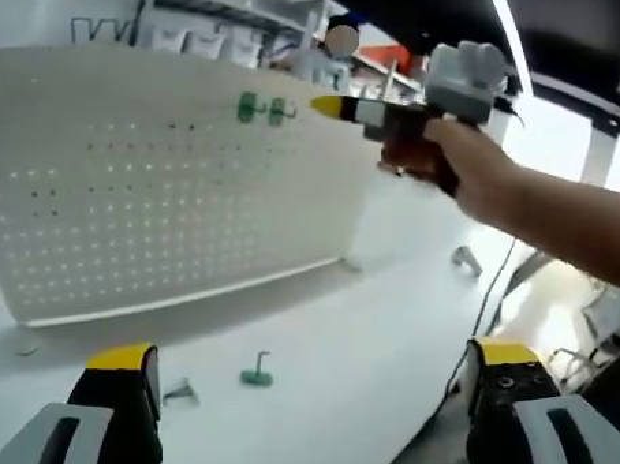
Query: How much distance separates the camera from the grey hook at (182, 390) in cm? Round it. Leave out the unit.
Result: 30
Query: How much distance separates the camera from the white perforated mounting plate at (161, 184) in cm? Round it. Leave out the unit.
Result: 33
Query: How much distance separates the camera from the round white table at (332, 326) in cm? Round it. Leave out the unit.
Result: 48
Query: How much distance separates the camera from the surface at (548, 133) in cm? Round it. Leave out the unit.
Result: 366
